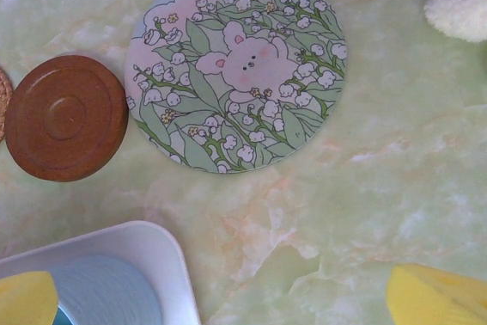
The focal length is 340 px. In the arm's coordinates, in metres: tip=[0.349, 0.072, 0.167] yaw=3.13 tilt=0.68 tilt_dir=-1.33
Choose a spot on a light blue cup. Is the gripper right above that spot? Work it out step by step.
Light blue cup: at (107, 317)
Where the gripper would land: (263, 248)
Offset right in the picture ≈ -0.082 m
Offset up in the picture ≈ -0.033 m
Picture right, in the arm's axes = (cos(yaw), sin(yaw)) = (cos(3.13), sin(3.13)) = (-1.000, 0.012)
Picture up, in the arm's axes = (-sin(yaw), cos(yaw)) = (-0.012, -1.000)
Move = offset right × picture right + offset up × picture up = -0.082 × (-1.000, 0.012) + (-0.033) × (-0.012, -1.000) = (0.082, 0.032) m
New position = tip + move = (0.349, 0.072) + (0.082, 0.032) = (0.431, 0.104) m
Length of the move = √(0.082² + 0.032²) = 0.088 m
Lined up (within 0.02 m)? 0.088 ≥ 0.02, so no
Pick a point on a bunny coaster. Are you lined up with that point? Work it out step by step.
Bunny coaster: at (235, 65)
Where the gripper would land: (263, 248)
Offset right in the picture ≈ -0.014 m
Offset up in the picture ≈ 0.141 m
Picture right, in the arm's axes = (cos(yaw), sin(yaw)) = (cos(3.13), sin(3.13)) = (-1.000, 0.012)
Picture up, in the arm's axes = (-sin(yaw), cos(yaw)) = (-0.012, -1.000)
Move = offset right × picture right + offset up × picture up = -0.014 × (-1.000, 0.012) + 0.141 × (-0.012, -1.000) = (0.012, -0.141) m
New position = tip + move = (0.349, 0.072) + (0.012, -0.141) = (0.361, -0.069) m
Length of the move = √(0.012² + (-0.141)²) = 0.142 m
Lined up (within 0.02 m)? 0.142 ≥ 0.02, so no
